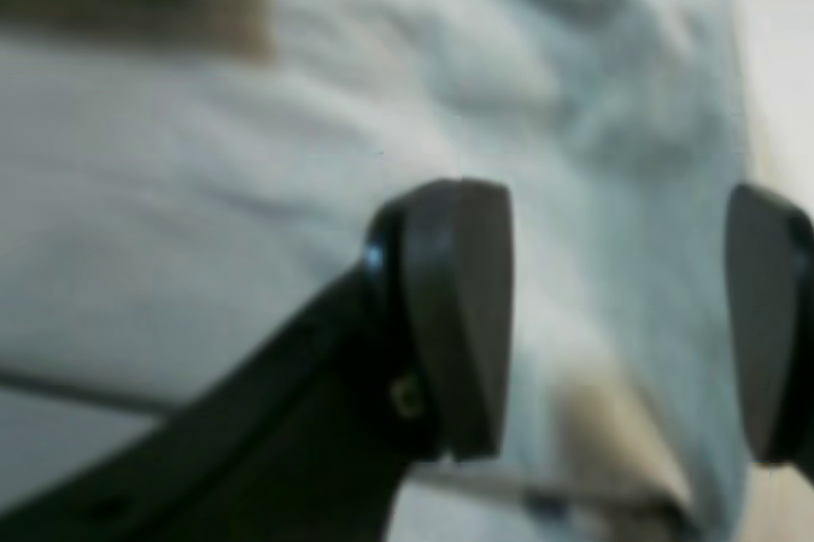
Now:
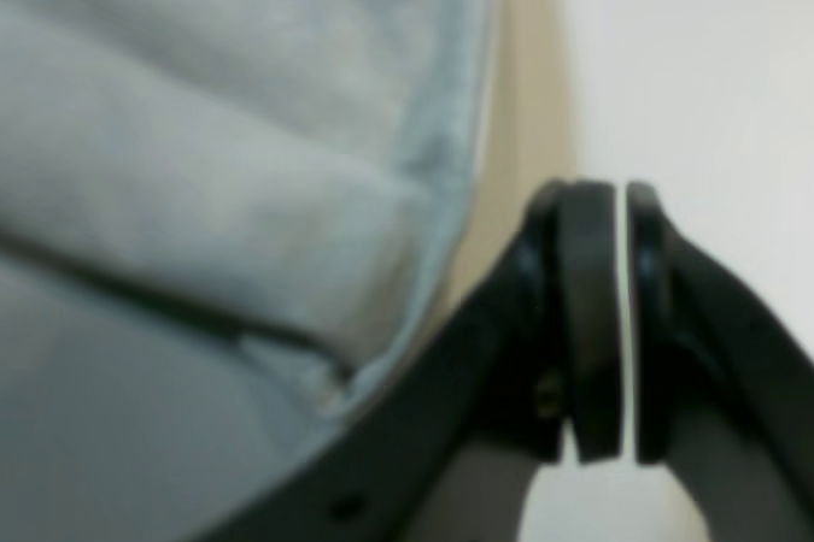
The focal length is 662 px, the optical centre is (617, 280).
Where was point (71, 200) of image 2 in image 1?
hidden
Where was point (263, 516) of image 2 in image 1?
on the gripper
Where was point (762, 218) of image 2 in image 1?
out of view
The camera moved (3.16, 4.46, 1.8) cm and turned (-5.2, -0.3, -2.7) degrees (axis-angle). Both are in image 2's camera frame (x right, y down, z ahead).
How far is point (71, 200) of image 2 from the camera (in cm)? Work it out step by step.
In image 1: hidden, so can't triangulate
Depth ≈ 15.0 cm
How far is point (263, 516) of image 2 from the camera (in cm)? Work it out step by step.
In image 1: it moves with the camera, so can't triangulate
Depth ≈ 5.7 cm
